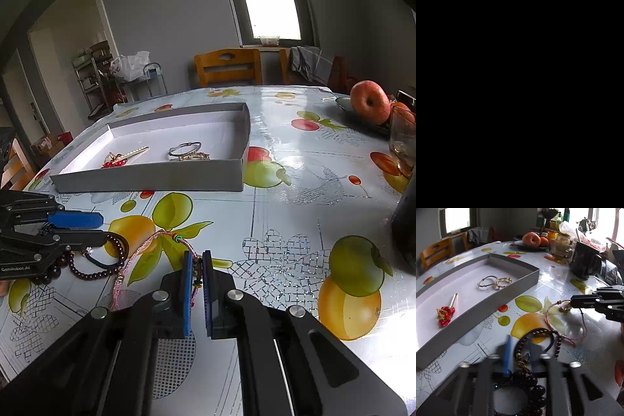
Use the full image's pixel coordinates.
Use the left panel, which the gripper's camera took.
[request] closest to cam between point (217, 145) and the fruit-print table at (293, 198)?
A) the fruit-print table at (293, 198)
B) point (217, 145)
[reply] A
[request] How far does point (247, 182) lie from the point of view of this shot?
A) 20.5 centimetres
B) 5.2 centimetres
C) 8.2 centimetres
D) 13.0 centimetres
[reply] A
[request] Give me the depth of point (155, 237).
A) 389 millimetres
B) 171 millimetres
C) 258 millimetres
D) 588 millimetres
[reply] B
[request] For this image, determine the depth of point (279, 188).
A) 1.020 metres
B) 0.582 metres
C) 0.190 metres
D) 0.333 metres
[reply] C
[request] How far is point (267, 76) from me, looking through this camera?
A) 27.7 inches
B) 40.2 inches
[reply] B
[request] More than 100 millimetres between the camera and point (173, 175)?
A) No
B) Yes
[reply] B
